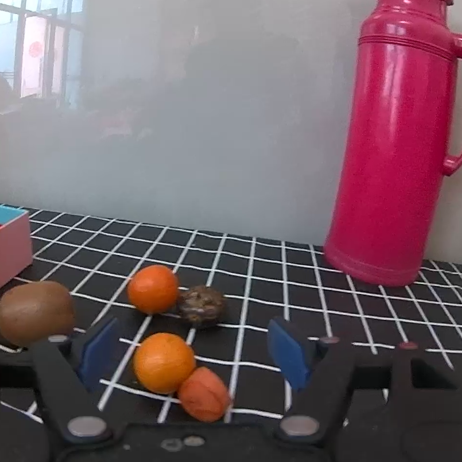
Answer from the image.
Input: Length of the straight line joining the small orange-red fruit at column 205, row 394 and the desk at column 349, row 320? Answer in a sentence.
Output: The small orange-red fruit at column 205, row 394 and the desk at column 349, row 320 are 19 cm apart.
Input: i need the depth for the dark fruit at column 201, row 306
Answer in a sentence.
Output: From where the picture was taken, the dark fruit at column 201, row 306 is about 29 cm away.
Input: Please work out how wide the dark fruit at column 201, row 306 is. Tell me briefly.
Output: The dark fruit at column 201, row 306 measures 4 cm across.
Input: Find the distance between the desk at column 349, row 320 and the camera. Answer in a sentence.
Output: The range from the camera to the desk at column 349, row 320 is 32 cm.
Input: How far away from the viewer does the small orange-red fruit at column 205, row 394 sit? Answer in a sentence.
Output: From the lens, the small orange-red fruit at column 205, row 394 is about 20 cm away.
